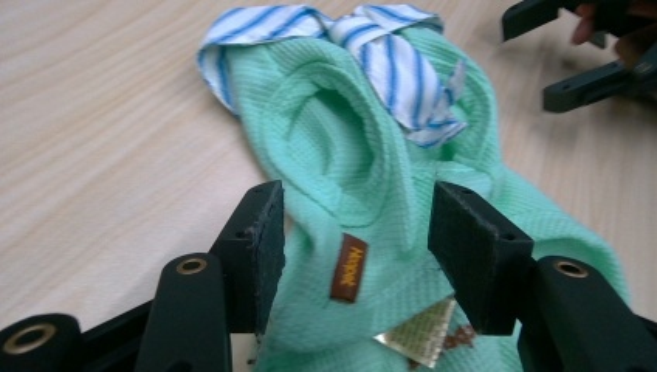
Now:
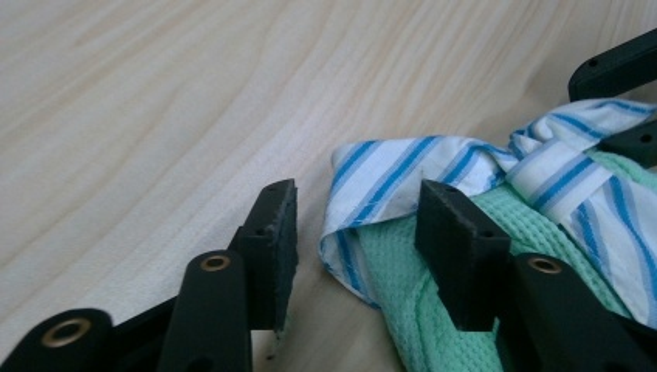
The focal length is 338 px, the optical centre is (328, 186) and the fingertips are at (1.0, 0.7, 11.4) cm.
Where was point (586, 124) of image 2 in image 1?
[393, 12]
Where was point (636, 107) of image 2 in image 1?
[423, 10]
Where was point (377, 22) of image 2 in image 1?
out of view
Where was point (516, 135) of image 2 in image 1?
[344, 15]
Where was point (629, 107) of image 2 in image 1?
[418, 9]
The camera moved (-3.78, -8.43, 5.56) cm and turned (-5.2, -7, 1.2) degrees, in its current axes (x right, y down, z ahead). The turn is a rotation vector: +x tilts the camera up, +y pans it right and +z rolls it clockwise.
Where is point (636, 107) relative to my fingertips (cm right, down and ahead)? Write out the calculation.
Same point in image 1: (423, 10)
Lens distortion: small
With the camera's turn undone = (423, 10) rotated by (5.2, 7, -1.2) degrees = (472, -43)
Parallax in x = 472 - 636 = -164 px
Pixels from centre = 472 - 328 = 144 px
Depth = (focal length × move right - pixels from centre × move ahead) / parallax = (338 × (-3.78) - 144 × 5.56) / (-164) = (-1277.64 - 800.64) / (-164) = -2078.28 / (-164) = 12.7 cm
Right of the camera = (x - centre x) × depth / focal length = (636 - 328) × 12.7 / 338 = 11.6 cm
Down from the camera = (y - centre y) × depth / focal length = (107 - 186) × 12.7 / 338 = -3.0 cm
From the fingertips = (right, down, depth) - fingertips = (11.6, -3.0, 12.7) - (1.0, 0.7, 11.4) = (10.6, -3.7, 1.3) cm
Between the fingers? no
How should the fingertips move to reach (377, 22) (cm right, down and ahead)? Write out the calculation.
Same point in image 1: out of view, so can't triangulate
Depth by eye ≈ 16.9 cm
Right of the camera = (x - centre x) × depth / focal length = (377 - 328) × 16.9 / 338 = 2.4 cm
Down from the camera = (y - centre y) × depth / focal length = (22 - 186) × 16.9 / 338 = -8.2 cm
From the fingertips = (right, down, depth) - fingertips = (2.4, -8.2, 16.9) - (1.0, 0.7, 11.4) = (1.4, -8.9, 5.5) cm
Between the fingers? no
